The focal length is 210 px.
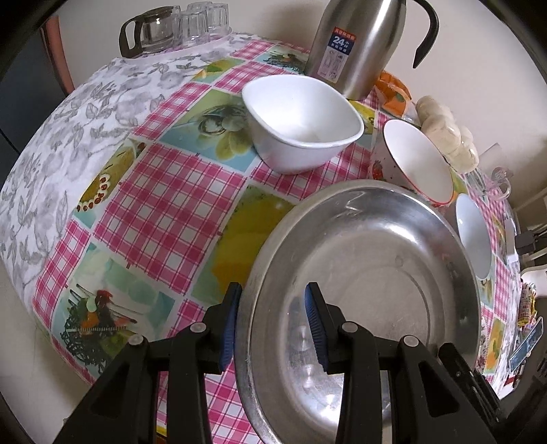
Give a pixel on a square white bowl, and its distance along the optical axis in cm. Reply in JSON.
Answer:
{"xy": [301, 119], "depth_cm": 22.6}

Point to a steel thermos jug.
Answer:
[355,44]

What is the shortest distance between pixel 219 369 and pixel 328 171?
0.687 ft

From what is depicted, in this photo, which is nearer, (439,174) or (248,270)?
(248,270)

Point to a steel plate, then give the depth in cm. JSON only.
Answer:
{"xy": [369, 273], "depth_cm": 15.4}

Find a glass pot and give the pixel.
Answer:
(150, 30)

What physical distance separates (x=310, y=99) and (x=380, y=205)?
0.476ft

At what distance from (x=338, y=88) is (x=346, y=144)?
0.20 meters

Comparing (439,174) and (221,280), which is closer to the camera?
(221,280)

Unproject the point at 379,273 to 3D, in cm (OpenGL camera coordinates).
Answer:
(8.8, -3.2, -15.5)

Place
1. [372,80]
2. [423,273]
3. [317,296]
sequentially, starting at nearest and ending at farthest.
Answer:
[317,296], [423,273], [372,80]

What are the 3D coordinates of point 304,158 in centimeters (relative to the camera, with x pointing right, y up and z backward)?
(2.7, 6.4, -16.8)

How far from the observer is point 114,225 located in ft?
0.53

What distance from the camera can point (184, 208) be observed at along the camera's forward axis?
17.7cm

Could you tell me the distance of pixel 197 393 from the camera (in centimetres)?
4.4

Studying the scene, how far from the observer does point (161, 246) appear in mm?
163

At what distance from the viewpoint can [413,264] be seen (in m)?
0.16

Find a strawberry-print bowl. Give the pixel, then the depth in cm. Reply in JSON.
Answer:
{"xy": [410, 157], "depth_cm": 21.9}

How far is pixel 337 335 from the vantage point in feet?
0.24

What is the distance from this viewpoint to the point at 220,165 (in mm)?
197

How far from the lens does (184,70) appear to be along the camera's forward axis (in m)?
0.25

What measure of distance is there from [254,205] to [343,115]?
0.13 m
